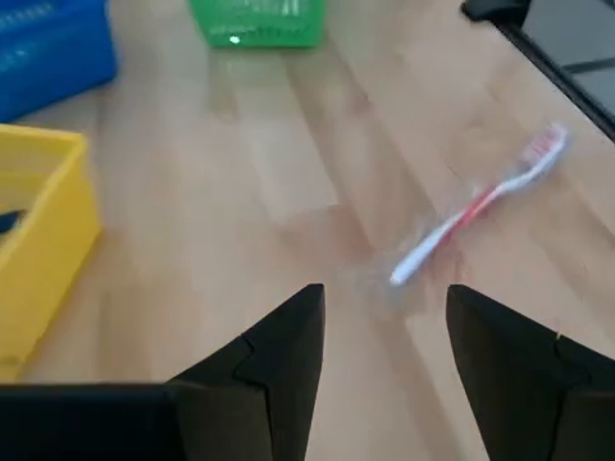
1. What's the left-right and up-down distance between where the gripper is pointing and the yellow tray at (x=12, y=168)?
left by 7.1 inches, then up by 0.6 inches
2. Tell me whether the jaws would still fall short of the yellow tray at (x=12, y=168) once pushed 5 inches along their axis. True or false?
false
